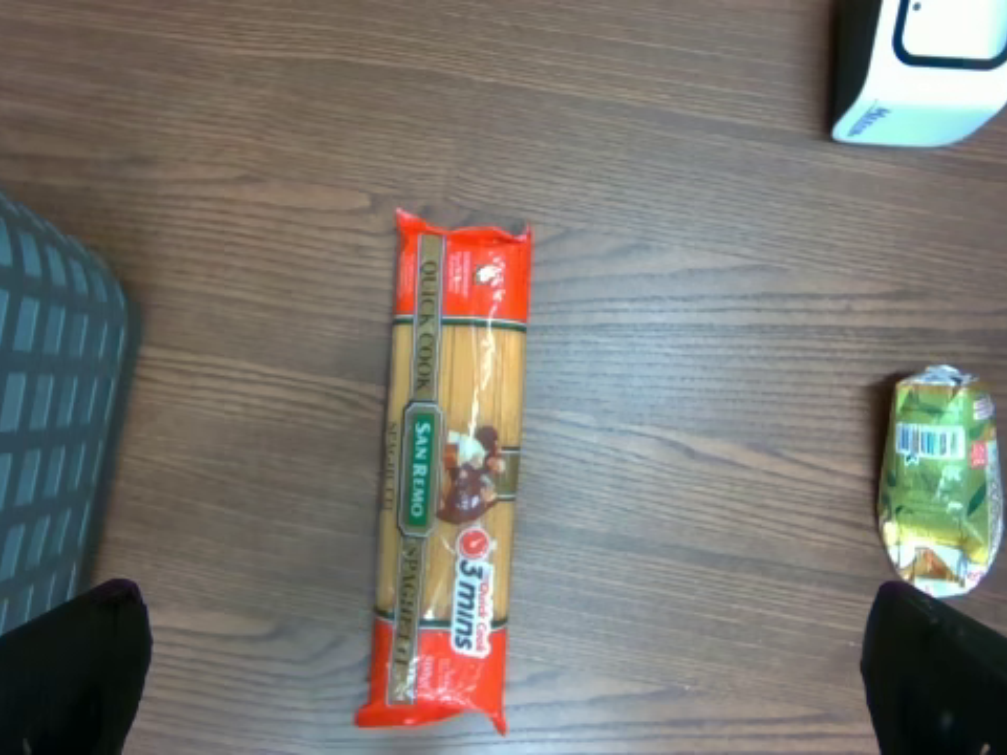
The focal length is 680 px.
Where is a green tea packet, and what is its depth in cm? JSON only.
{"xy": [943, 500], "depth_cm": 40.8}
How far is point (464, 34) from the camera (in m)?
0.457
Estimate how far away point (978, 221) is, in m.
0.455
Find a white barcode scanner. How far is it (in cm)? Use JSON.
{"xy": [928, 51], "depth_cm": 39.0}
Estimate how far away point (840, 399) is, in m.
0.449
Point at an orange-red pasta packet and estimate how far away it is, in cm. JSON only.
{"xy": [462, 282], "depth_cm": 41.8}
